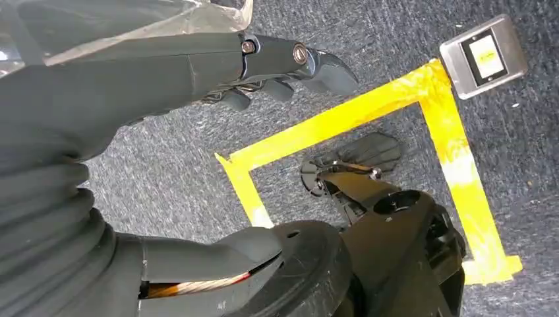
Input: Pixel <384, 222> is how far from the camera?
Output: 25.4 centimeters
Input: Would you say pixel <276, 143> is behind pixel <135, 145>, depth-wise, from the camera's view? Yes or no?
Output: no
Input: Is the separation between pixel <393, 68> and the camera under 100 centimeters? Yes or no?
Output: yes
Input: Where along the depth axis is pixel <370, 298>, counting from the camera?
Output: 16.7 centimeters
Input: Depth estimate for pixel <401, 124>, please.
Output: 61.7 centimeters
